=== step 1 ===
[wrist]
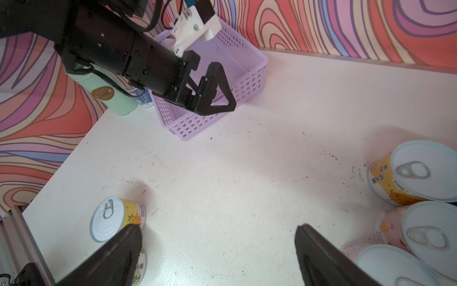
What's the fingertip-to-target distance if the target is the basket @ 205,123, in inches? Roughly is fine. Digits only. 12
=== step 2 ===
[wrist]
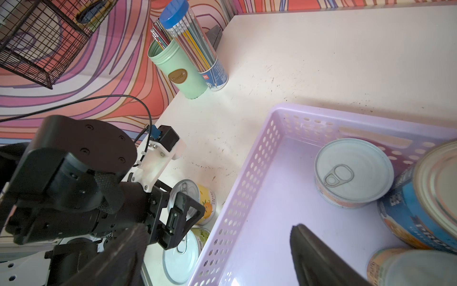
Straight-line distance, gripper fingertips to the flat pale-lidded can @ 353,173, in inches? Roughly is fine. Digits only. 7
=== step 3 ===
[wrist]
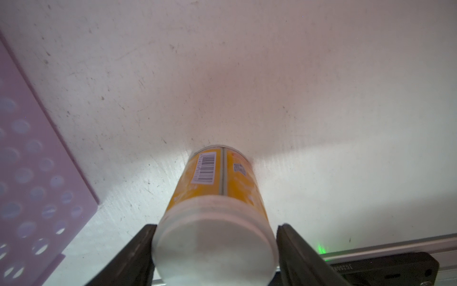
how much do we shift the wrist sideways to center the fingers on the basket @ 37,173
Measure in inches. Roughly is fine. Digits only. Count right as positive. -5
